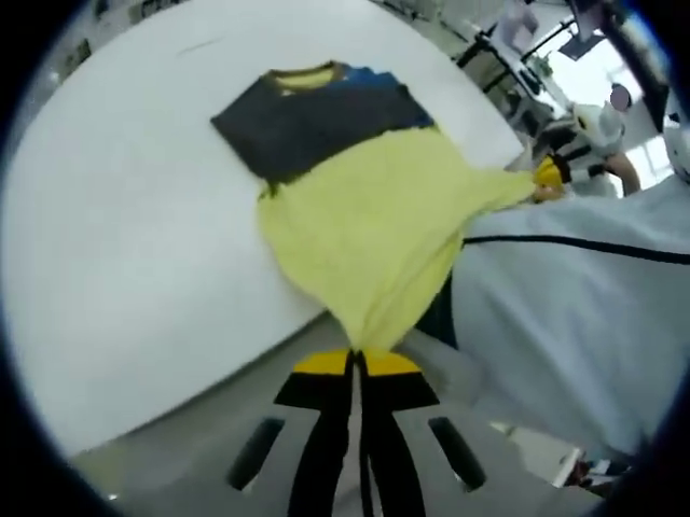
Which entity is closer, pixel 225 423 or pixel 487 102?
pixel 225 423

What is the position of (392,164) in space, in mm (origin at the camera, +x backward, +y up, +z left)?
(-296, 122, -54)

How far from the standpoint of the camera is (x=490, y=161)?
15.77 inches

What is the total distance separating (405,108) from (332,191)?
0.750 feet

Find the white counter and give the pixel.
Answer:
(130,215)

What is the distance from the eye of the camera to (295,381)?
7.9 centimetres

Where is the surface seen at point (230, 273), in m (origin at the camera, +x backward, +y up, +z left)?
(-0.214, -0.021, 0.128)

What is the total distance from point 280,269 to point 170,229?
5.55 inches

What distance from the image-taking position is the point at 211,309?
0.656 feet

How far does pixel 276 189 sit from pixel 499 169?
0.458 m

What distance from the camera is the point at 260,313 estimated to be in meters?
0.217

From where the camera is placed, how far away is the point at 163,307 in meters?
0.179

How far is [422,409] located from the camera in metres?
0.059

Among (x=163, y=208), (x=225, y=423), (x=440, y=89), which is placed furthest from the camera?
(x=440, y=89)

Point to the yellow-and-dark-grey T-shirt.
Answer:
[355, 206]

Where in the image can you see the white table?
(130, 237)

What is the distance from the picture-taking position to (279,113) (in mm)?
259

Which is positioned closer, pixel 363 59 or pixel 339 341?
pixel 339 341

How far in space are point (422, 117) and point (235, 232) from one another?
0.351 m

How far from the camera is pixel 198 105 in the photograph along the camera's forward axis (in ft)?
0.745
